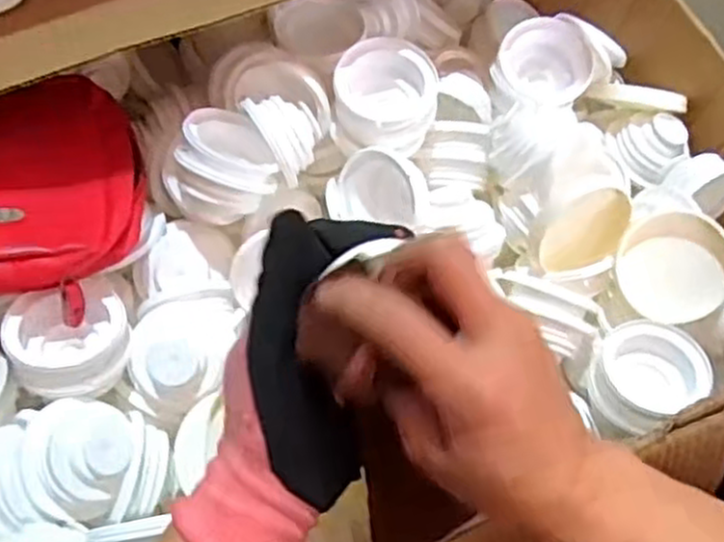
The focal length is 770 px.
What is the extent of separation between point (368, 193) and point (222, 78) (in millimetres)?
146

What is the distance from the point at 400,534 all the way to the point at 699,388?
25.1cm

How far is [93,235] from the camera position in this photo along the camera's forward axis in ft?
1.68

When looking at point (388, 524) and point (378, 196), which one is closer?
point (388, 524)

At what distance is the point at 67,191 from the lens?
0.54 meters

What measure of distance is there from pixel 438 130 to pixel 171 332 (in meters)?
0.24

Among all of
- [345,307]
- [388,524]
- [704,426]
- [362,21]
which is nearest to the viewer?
[345,307]

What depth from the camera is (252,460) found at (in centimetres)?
31.5

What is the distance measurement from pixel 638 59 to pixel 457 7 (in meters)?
0.18

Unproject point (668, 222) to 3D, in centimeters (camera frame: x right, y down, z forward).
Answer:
(21.2, -3.3, 52.7)

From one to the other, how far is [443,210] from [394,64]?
11.5 cm

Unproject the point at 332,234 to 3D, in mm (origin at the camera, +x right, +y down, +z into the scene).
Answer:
(-14, -17, 356)

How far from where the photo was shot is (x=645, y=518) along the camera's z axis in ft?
1.03

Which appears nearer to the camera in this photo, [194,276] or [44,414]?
[44,414]

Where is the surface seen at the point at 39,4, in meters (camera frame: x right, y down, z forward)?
(-0.254, -0.210, 0.611)

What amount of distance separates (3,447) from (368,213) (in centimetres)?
28.4

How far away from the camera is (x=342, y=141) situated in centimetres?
58.0

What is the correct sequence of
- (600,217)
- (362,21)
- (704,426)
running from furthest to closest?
(362,21) > (600,217) > (704,426)

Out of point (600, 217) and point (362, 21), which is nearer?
point (600, 217)

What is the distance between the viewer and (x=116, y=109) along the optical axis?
0.60 m

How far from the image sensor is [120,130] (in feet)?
1.92

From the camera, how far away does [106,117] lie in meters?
0.59

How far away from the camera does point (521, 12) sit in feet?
2.39
